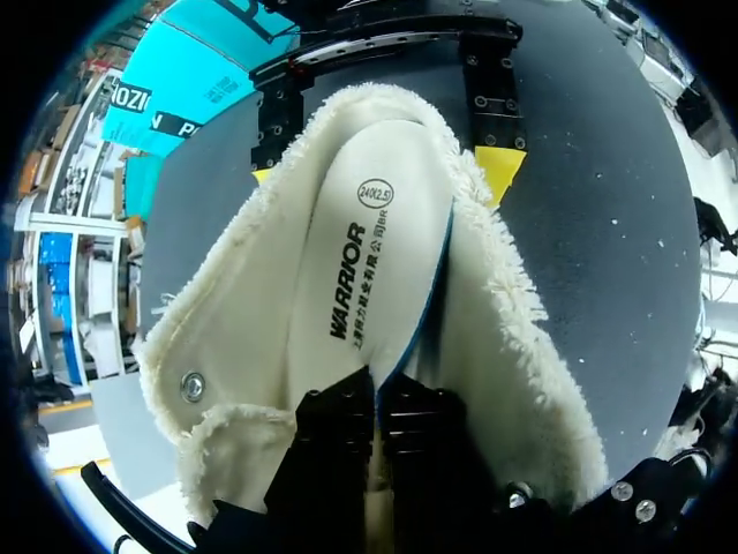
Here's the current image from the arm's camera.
- More than 9.3 inches between the camera and point [333, 218]? (Y/N)
= N
- Compared with point [314, 112], is point [498, 156] closer to the camera? (Y/N)
= Y
- Camera-to-point [564, 304] range? (in inches) Just the number.
= 3.6
